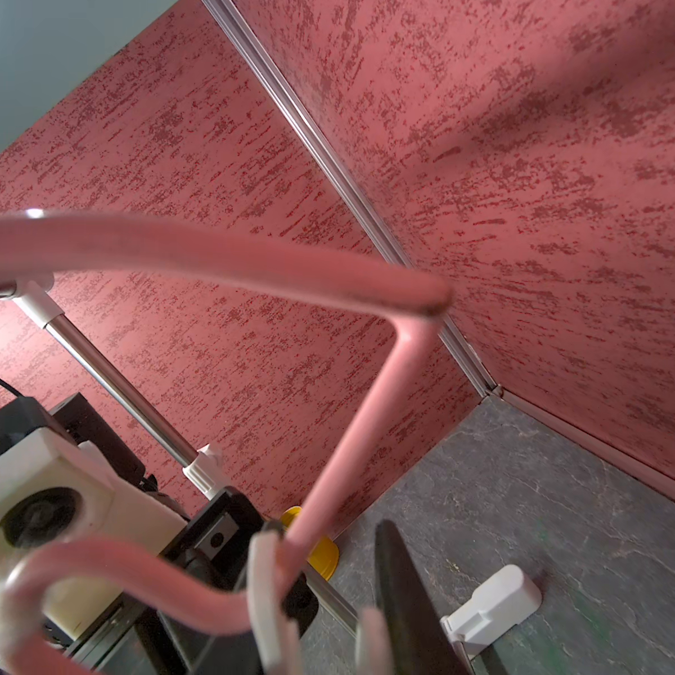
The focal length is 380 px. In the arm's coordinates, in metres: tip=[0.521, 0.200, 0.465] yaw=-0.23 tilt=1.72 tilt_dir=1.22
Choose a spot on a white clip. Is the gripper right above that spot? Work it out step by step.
White clip: at (273, 626)
Where the gripper would land: (334, 545)
Error right in the image ~ -0.003 m
Error up in the image ~ -0.026 m
Image right, in the arm's axes = (cos(yaw), sin(yaw)) = (cos(-0.23), sin(-0.23)) = (0.974, -0.228)
Image up, in the arm's axes = (-sin(yaw), cos(yaw)) = (0.228, 0.974)
Move = error right * image right + error up * image up = -0.003 * (0.974, -0.228) + (-0.026) * (0.228, 0.974) = (-0.009, -0.025) m
New position = tip + move = (0.521, 0.200) + (-0.009, -0.025) = (0.512, 0.175) m
Distance to move = sqrt((-0.009)**2 + (-0.025)**2) = 0.027 m
Lined up (within 0.02 m)? 0.027 >= 0.02, so no
